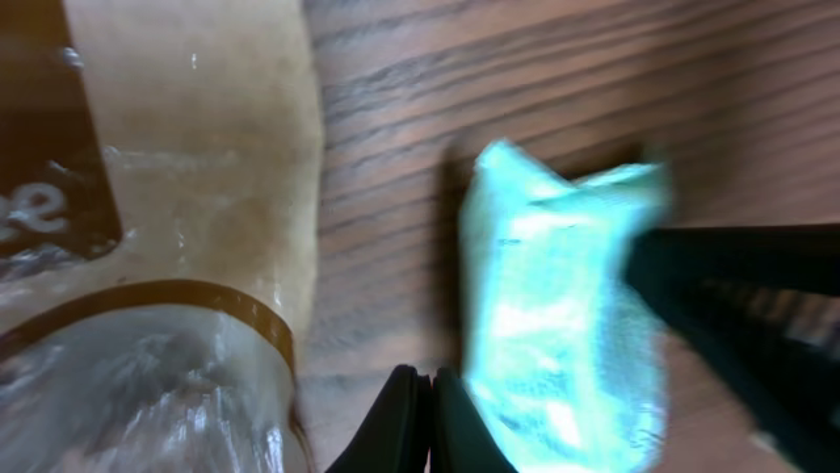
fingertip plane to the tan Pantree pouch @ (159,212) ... 0.4 inches
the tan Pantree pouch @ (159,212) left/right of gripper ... Left
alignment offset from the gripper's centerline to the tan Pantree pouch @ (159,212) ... 2.1 inches left, 1.5 inches up
